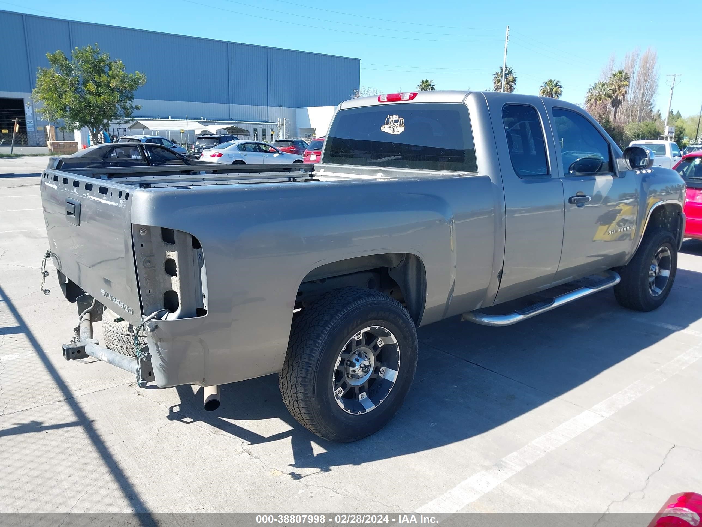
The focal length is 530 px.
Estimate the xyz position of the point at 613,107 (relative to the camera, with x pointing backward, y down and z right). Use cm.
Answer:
(-5759, -1705, 2867)

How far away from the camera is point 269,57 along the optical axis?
197ft

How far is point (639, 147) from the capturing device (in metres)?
5.05

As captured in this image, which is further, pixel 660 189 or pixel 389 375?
pixel 660 189

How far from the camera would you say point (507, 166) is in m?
3.96

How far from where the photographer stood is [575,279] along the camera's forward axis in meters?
4.98

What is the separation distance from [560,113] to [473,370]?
2.35 metres

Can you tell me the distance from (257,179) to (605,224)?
10.4ft

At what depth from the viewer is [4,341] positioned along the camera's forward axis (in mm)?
4848

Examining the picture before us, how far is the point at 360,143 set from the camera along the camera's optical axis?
4.84m

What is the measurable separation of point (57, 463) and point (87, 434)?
303 millimetres

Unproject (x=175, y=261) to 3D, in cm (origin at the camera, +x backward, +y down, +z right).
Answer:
(-255, -1, -85)

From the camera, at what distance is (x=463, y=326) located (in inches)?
217

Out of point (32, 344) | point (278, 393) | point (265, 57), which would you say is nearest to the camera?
point (278, 393)

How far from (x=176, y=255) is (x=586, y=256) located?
371 cm

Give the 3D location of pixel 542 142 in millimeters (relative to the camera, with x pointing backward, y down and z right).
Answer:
(-4367, -997, 1581)

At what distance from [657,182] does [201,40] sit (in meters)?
58.9

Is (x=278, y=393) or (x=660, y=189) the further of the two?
(x=660, y=189)

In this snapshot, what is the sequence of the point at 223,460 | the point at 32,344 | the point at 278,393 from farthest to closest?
the point at 32,344, the point at 278,393, the point at 223,460

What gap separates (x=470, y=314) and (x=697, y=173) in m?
7.48

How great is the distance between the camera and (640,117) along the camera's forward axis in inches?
2370

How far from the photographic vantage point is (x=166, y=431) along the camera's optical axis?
3457 mm
